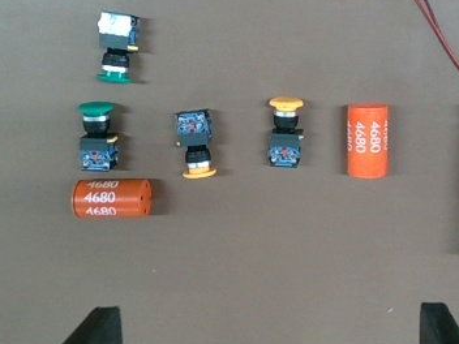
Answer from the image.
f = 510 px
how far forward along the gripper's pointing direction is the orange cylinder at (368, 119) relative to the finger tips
15.8 inches
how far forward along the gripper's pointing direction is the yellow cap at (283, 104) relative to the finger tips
16.3 inches
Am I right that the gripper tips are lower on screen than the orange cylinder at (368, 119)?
Yes
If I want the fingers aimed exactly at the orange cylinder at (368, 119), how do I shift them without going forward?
Right by 3.1 inches, up by 1.3 inches
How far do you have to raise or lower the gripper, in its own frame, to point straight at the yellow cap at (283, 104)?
Up by 1.9 inches
